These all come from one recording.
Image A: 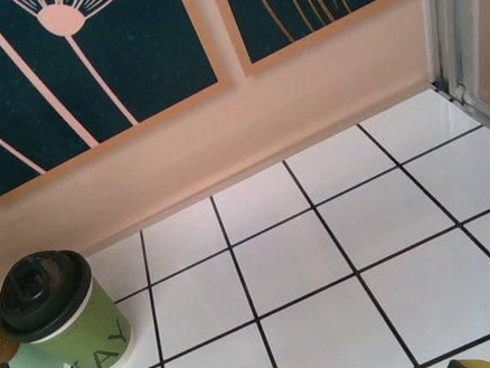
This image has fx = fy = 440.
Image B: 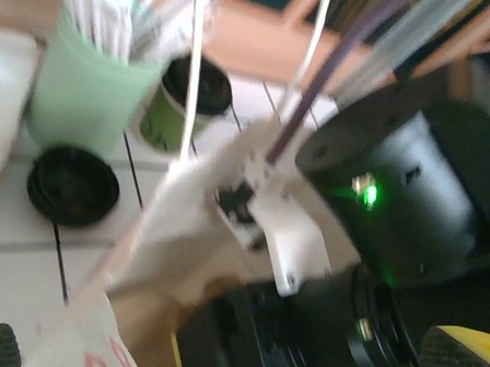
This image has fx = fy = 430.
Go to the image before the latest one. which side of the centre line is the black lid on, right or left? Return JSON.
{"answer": "left"}
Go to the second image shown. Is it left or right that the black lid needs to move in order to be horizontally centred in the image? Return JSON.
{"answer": "right"}
